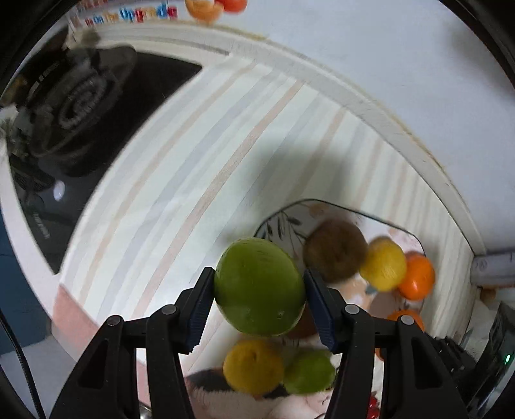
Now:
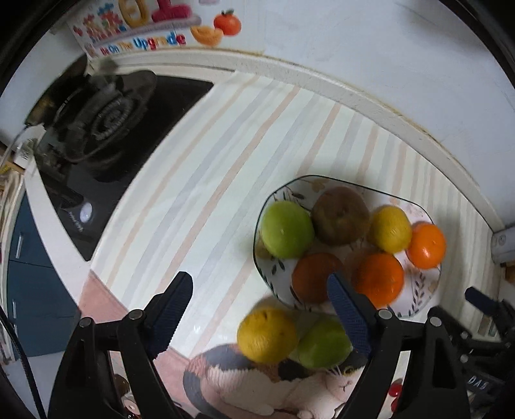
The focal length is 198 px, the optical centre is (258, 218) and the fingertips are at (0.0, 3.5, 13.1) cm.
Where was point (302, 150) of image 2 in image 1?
[299, 163]
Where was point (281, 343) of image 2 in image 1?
[270, 380]
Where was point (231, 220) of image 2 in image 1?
[215, 242]
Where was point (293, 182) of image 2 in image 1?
[290, 207]
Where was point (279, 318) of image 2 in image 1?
[268, 357]
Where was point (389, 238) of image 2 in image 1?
[385, 278]
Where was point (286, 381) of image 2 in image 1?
[269, 399]
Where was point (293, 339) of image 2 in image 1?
[280, 374]
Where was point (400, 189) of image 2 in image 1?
[396, 215]
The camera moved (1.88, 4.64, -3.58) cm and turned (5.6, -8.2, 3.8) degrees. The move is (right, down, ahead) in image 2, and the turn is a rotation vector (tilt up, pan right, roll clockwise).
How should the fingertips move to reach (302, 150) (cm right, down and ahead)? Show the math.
Same point in image 1: (299, 163)
Lens distortion: small
Without the rotation = (299, 163) rotated by (-5.6, 8.2, -3.8) degrees = (325, 178)
Shift in y = 178 - 150 = 28 px
Pixels from centre = 178 - 218 = -40 px
Depth = (focal length * move down - pixels from centre * move ahead) / shift = (198 * 4.64 - (-40) * (-3.58)) / 28 = (918.72 - 143.2) / 28 = 775.52 / 28 = 27.7 cm
Right of the camera ≈ 6.4 cm
Down from the camera ≈ -10.1 cm
From the fingertips = (right, down, depth) - fingertips = (6.4, -10.1, 27.7) - (0.0, 3.5, 13.1) = (6.4, -13.6, 14.6) cm
Is that point where the fingertips would close? no
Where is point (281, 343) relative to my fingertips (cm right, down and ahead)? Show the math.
Same point in image 1: (270, 380)
Lens distortion: too large to triangulate
Depth ≈ 15.5 cm
Right of the camera ≈ 2.1 cm
Down from the camera ≈ 11.4 cm
From the fingertips = (right, down, depth) - fingertips = (2.1, 11.4, 15.5) - (0.0, 3.5, 13.1) = (2.1, 7.9, 2.4) cm
Is that point where the fingertips would close? no
